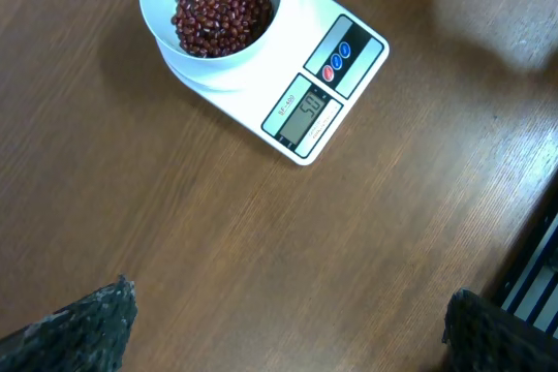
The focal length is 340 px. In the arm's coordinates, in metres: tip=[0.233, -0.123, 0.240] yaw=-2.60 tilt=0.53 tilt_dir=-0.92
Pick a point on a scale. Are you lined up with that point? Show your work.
Scale: pixel (289, 88)
Going straight down, the gripper lands at: (310, 235)
Gap right in the picture ≈ -0.020 m
Gap up in the picture ≈ 0.146 m
Picture right, in the arm's axes = (cos(yaw), sin(yaw)) = (cos(-2.60), sin(-2.60)) = (-0.857, -0.516)
Picture up, in the arm's axes = (-sin(yaw), cos(yaw)) = (0.516, -0.857)
Move = gap right * picture right + gap up * picture up = -0.020 * (-0.857, -0.516) + 0.146 * (0.516, -0.857) = (0.092, -0.115) m
Goal = tip + move = (0.233, -0.123) + (0.092, -0.115) = (0.325, -0.238) m
Length of the move = sqrt(0.092^2 + (-0.115)^2) = 0.147 m
Lined up (within 0.02 m)? 0.147 >= 0.02, so no
